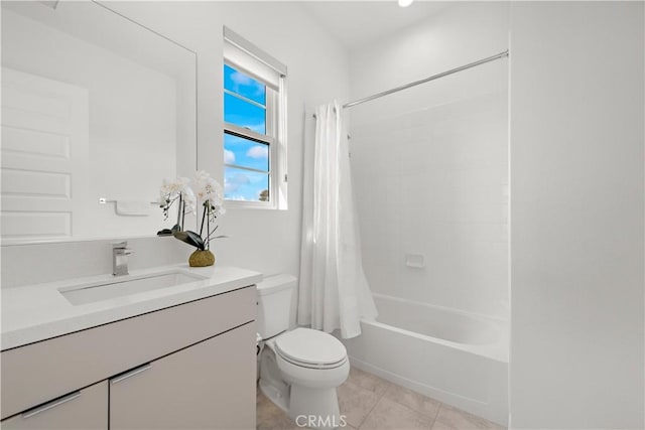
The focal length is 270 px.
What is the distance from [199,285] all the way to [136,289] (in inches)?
14.8

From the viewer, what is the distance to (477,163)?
2188 mm

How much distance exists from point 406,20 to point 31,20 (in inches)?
98.9

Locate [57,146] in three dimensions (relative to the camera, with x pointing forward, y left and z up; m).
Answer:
(1.05, 1.03, 0.27)

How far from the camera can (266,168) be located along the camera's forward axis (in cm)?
205

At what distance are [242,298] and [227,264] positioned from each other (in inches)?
21.7

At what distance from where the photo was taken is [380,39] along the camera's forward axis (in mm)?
2641

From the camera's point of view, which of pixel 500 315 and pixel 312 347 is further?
pixel 500 315

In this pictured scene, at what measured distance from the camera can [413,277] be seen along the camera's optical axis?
247 cm

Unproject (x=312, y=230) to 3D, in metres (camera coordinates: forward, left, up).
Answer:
(2.16, 0.08, -0.12)

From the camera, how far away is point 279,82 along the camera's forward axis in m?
2.06

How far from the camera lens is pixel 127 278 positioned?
1.13 meters

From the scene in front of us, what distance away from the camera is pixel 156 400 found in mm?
856

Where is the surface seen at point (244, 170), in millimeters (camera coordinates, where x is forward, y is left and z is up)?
(1901, 548, 311)

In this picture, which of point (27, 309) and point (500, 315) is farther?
point (500, 315)

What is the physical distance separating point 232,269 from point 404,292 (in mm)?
1760

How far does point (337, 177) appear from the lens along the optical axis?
2.00 meters

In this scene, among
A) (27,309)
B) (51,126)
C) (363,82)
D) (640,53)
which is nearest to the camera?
(640,53)

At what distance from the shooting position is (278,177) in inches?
81.7

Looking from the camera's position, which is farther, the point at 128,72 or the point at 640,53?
the point at 128,72

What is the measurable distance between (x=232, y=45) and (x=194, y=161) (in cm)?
85

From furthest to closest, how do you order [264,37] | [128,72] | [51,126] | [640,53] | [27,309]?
[264,37]
[128,72]
[51,126]
[27,309]
[640,53]

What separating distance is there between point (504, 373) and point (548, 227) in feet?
4.38
